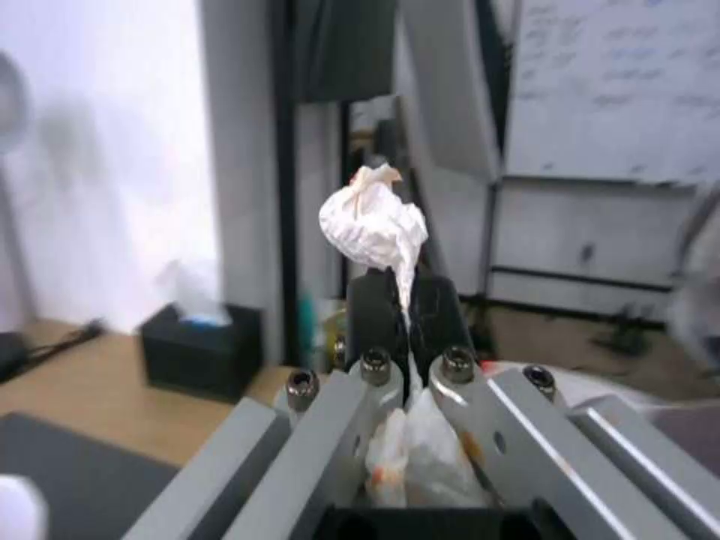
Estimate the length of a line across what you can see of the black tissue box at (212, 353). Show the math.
Actual size ≈ 21.7 cm
Opposite edges: (143, 353), (262, 353)
Size in the image = 262 − 143 = 119 px
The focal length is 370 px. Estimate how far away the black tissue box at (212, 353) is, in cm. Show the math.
Distance = focal length × actual size / size in the image = 370 × 21.7 / 119 = 67.5 cm
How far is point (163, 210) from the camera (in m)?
0.75
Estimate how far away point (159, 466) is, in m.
0.56
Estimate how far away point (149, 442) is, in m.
0.61
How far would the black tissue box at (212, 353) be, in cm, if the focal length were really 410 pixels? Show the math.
Distance = focal length × actual size / size in the image = 410 × 21.7 / 119 = 74.8 cm
